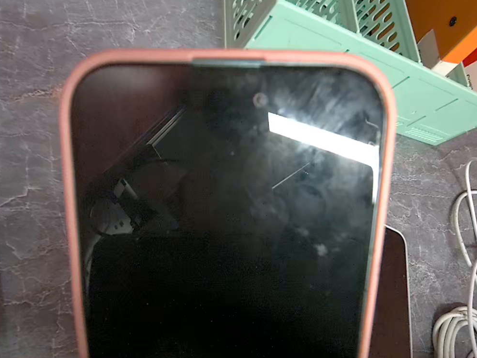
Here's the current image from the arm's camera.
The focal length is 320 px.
Prompt: Which object lies further away from the lens, pixel [43, 75] or pixel [248, 140]? Reply in plain English.
Response: Pixel [43, 75] sits farther back.

Prompt: does the camera sit more than 100 millimeters from pixel [94, 39]
Response: yes

Prompt: Please compute the straight-line distance between pixel [94, 39] and pixel [353, 168]. Measure in mm. Reply in plain English.
Response: I get 252 millimeters.

Prompt: Identify the one closer to the camera: pixel [353, 168] or pixel [6, 114]. Reply in plain English.
Response: Going with pixel [353, 168].

